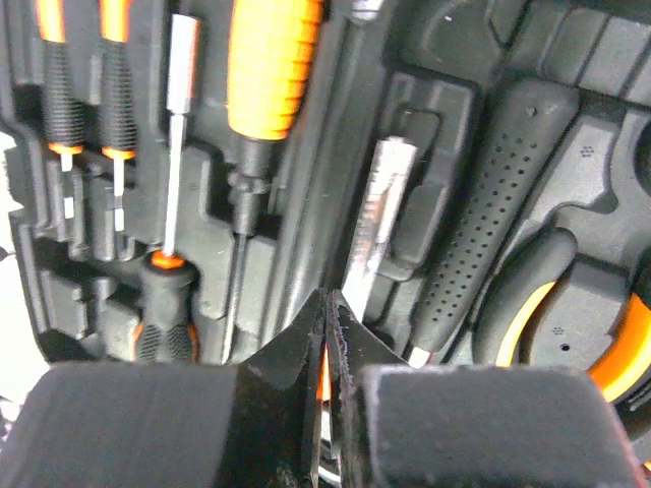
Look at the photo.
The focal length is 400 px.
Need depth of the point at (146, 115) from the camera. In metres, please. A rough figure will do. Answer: It's 0.16 m away.
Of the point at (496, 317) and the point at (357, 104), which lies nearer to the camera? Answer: The point at (357, 104) is in front.
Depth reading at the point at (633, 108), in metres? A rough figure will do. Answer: Depth: 0.12 m.
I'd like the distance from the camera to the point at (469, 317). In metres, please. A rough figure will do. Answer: Approximately 0.16 m.
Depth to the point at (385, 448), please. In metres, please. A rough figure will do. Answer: I'd estimate 0.03 m.
